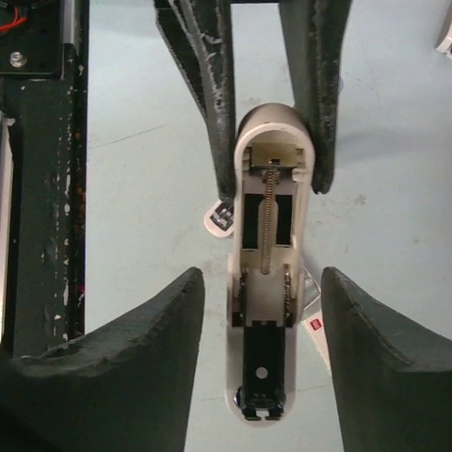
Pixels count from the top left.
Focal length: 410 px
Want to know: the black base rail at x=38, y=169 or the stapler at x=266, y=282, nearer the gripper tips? stapler
